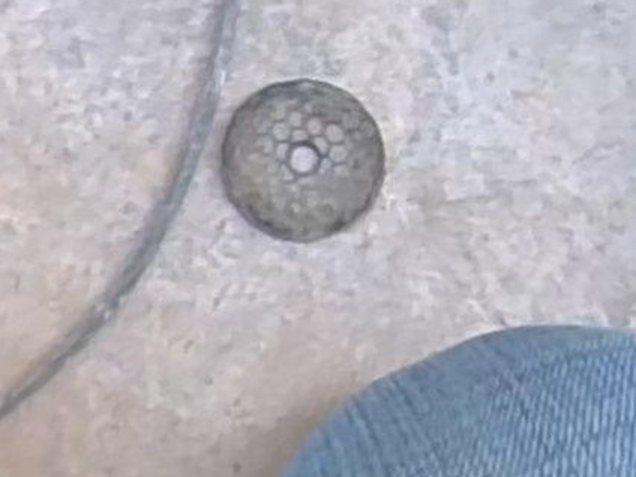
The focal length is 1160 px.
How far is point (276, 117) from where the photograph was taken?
1.660 feet

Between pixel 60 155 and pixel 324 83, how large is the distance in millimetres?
122

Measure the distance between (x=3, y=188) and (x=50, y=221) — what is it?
25mm

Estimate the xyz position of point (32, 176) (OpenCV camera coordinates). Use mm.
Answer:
(-127, -28, 513)

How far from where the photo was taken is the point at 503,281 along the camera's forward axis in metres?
0.523

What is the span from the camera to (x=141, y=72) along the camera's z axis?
19.97 inches

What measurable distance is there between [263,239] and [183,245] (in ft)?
0.118

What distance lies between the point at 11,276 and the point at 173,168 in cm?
8.9

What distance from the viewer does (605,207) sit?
516 millimetres

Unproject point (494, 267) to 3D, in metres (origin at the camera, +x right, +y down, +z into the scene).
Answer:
(0.078, 0.013, 0.521)

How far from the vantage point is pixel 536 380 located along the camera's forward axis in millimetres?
163

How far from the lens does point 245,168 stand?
20.08 inches

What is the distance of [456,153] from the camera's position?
512 millimetres

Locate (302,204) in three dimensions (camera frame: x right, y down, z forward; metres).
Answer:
(-0.007, -0.015, 0.512)

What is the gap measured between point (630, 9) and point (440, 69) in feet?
0.281

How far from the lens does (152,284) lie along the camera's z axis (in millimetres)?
525

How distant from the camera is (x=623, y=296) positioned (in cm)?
52.4
